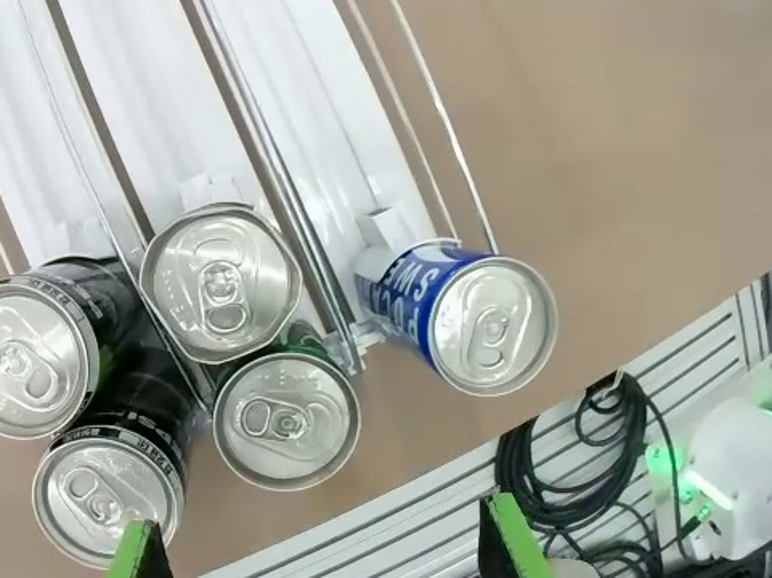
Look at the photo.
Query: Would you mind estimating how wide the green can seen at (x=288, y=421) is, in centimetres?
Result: around 5.0 centimetres
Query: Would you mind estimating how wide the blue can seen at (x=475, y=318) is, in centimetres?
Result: around 4.4 centimetres
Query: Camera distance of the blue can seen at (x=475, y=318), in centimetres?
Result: around 20.2 centimetres
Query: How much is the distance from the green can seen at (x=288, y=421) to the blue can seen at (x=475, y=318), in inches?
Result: around 3.0 inches
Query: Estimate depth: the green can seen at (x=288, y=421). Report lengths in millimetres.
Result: around 198 millimetres
